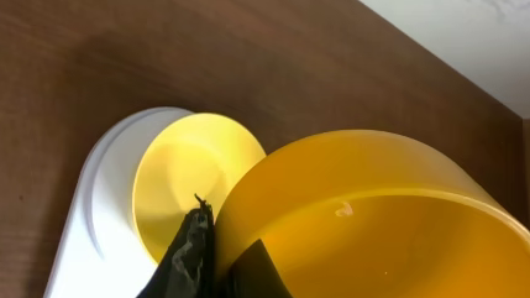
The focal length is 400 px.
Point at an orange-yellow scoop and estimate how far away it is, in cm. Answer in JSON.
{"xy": [205, 150], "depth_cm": 34.1}
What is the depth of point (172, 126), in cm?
28.4
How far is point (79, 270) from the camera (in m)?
0.286
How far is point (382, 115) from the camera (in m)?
0.573
